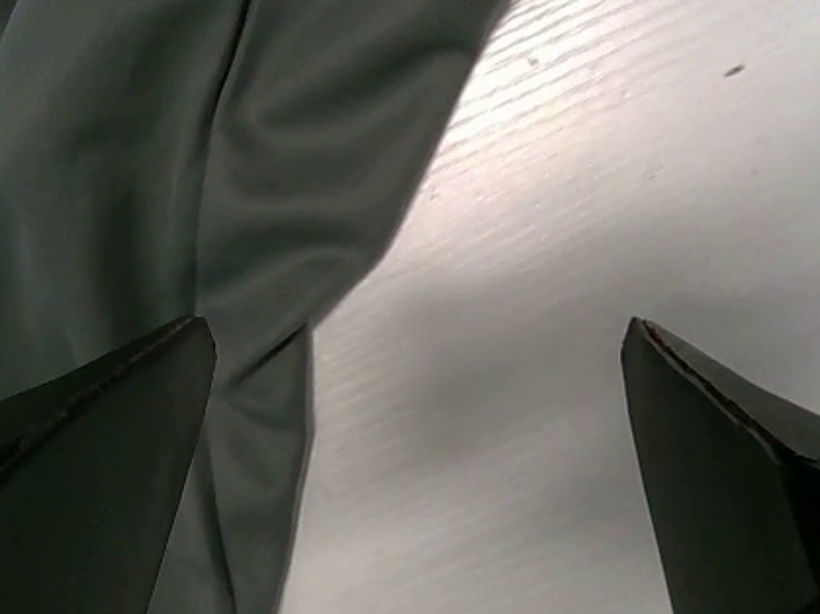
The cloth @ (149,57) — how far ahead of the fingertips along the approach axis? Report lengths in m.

0.078 meters.

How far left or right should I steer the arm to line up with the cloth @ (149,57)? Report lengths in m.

0.070 meters to the left.

